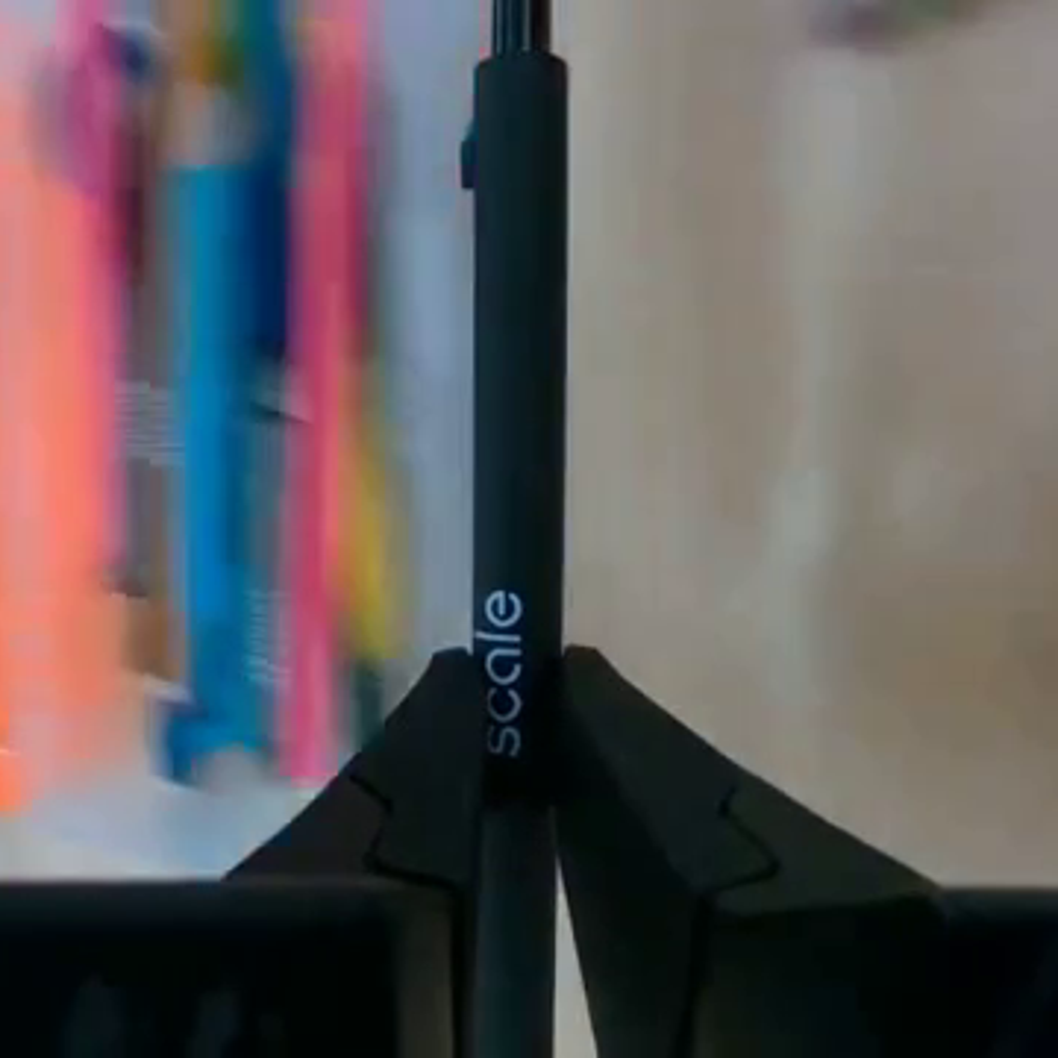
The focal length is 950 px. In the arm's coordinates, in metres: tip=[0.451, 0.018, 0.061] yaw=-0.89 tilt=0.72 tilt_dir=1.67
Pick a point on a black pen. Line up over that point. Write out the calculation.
Black pen: at (512, 295)
Going straight down, the gripper lands at: (729, 654)
Error right in the picture ≈ 0.005 m (measured in the arm's xy plane; from this camera angle, the point appears left of the landing spot)
Error up in the picture ≈ 0.044 m
Picture right, in the arm's axes = (cos(yaw), sin(yaw)) = (cos(-0.89), sin(-0.89)) = (0.629, -0.777)
Picture up, in the arm's axes = (-sin(yaw), cos(yaw)) = (0.777, 0.629)
Move = error right × picture right + error up × picture up = 0.005 × (0.629, -0.777) + 0.044 × (0.777, 0.629) = (0.037, 0.024) m
Target = tip + move = (0.451, 0.018) + (0.037, 0.024) = (0.488, 0.042) m
Distance to move = √(0.037² + 0.024²) = 0.044 m
Lined up before the move (within 0.02 m)? 0.044 ≥ 0.02, so no
